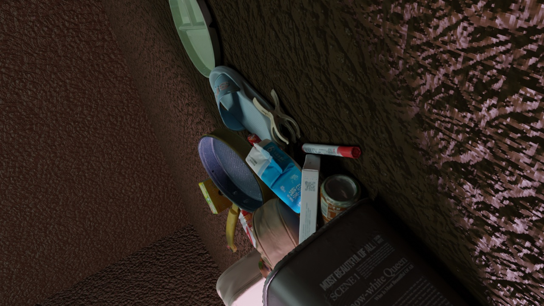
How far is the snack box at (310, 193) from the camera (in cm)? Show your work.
Endpoints: (311, 154), (306, 238)
Actual span ≈ 13.1 cm
Span in the image = sqrt((311 - 306)^2 + (238 - 154)^2) = 84 px
Focal length ≈ 390 px
Distance from the camera = focal length * actual span / span in the image = 390 * 13.1 / 84 = 60.8 cm
